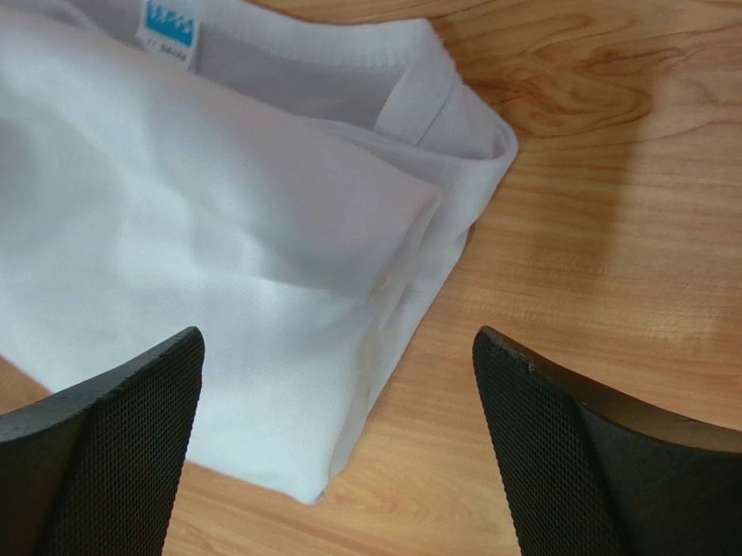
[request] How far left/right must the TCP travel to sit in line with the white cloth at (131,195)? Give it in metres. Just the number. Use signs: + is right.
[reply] -0.076
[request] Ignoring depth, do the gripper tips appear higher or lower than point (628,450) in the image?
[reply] higher
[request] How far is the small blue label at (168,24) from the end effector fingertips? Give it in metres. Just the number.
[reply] 0.128
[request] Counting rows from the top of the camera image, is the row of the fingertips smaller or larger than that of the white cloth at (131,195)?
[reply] larger
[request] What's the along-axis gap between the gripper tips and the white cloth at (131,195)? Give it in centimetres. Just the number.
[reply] 5.4
